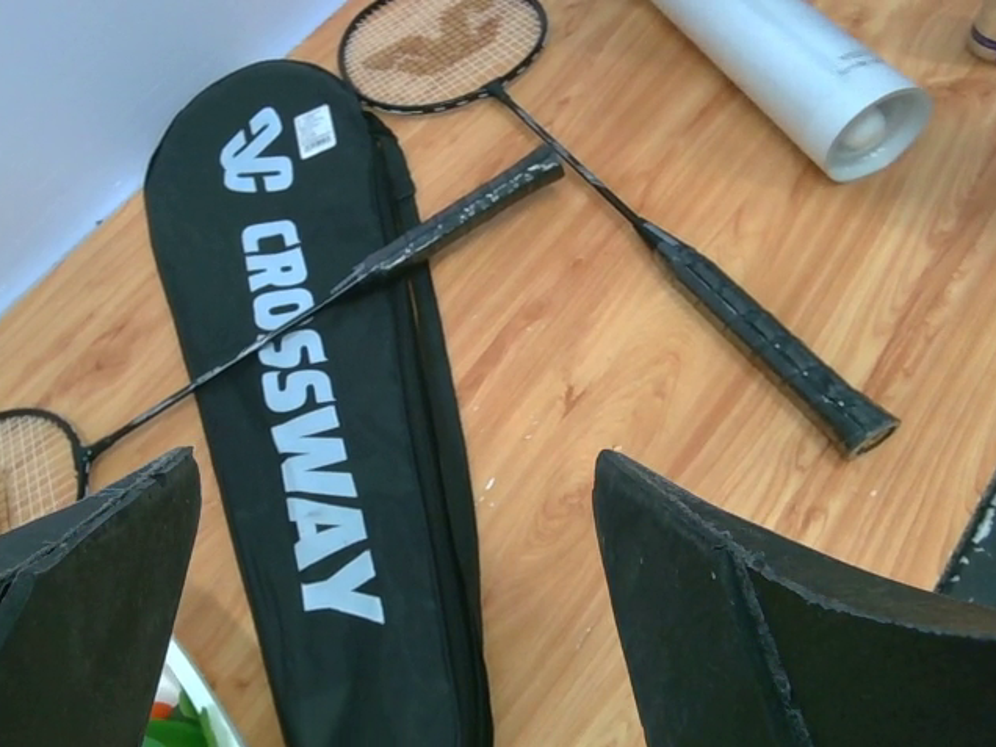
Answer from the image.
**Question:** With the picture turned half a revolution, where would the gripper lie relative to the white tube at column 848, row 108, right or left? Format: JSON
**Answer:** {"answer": "right"}

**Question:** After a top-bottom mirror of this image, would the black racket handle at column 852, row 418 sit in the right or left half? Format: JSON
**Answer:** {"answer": "right"}

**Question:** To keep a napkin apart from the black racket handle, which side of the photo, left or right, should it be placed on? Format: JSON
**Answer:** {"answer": "left"}

